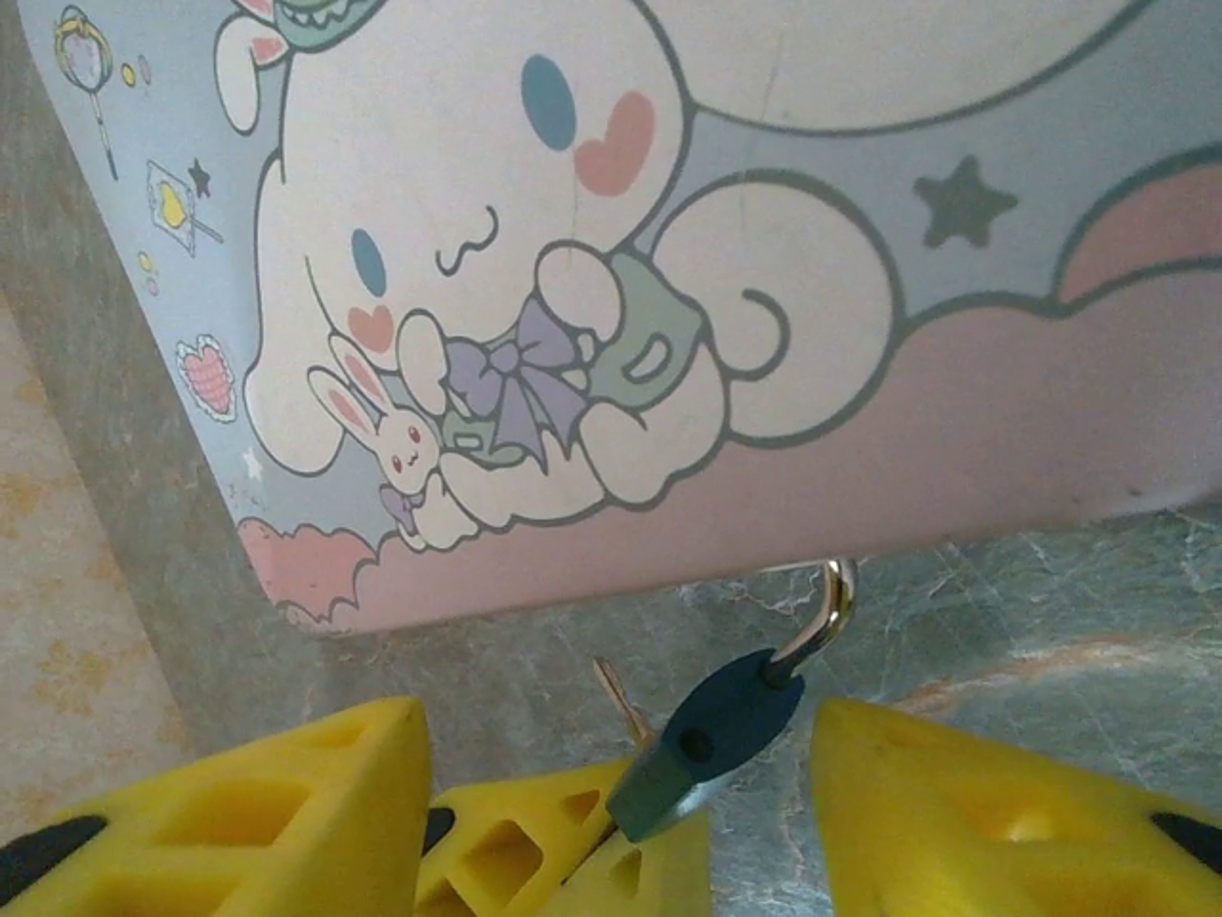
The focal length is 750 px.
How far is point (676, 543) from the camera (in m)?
0.077
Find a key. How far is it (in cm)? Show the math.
Position in the image: (739, 707)
Edges: (714, 672), (775, 736)
Apparent size = √((775 - 714)² + (736 - 672)²) = 88 px
Real size ≈ 1.1 cm
Distance from the camera = focal length × real size / apparent size = 750 × 1.1 / 88 = 9.4 cm
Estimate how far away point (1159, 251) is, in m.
0.048
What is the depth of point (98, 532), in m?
0.577
